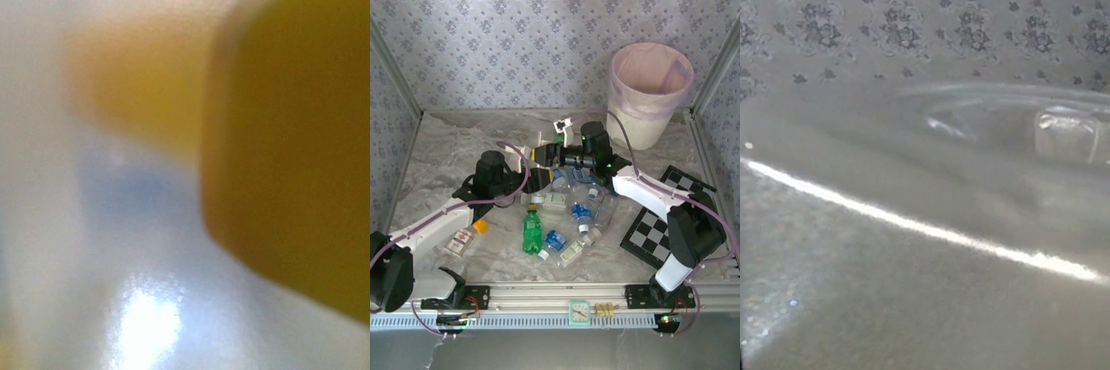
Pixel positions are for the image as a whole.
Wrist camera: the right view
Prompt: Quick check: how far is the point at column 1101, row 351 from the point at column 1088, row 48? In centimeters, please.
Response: ~68.6 cm

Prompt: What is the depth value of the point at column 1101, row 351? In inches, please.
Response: ~1.7 in

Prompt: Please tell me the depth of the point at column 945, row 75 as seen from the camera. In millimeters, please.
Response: ~634 mm

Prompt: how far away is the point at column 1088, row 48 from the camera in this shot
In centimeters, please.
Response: ~67.1 cm

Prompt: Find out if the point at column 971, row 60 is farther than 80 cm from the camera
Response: No

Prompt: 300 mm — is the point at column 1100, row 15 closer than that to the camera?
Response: No

